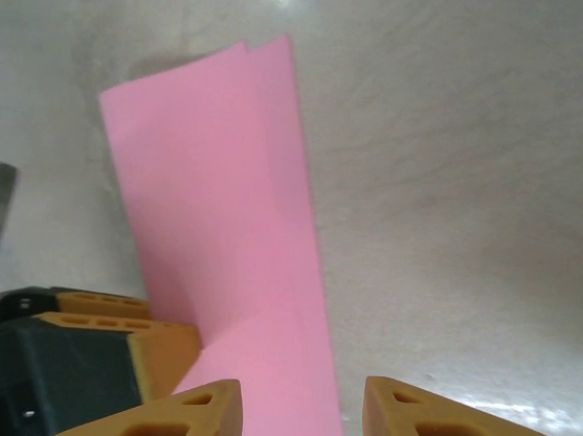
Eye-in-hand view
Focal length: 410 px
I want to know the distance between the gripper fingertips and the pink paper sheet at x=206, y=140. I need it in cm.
11.9 cm

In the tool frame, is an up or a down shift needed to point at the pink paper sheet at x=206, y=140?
up

